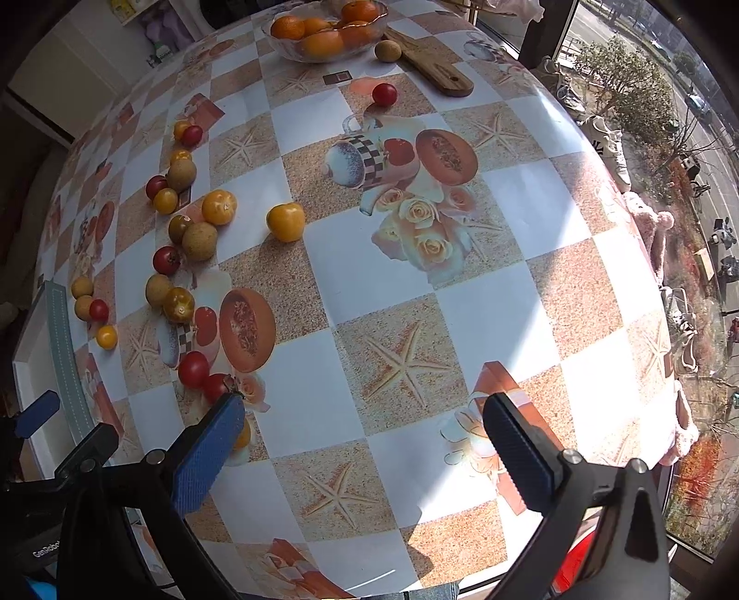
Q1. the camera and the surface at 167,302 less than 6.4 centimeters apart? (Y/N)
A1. N

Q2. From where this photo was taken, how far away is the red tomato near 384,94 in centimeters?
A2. 16.5 centimeters

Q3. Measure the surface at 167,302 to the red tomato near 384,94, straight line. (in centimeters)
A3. 21.4 centimeters

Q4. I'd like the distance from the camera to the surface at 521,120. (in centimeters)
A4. 16.0 centimeters

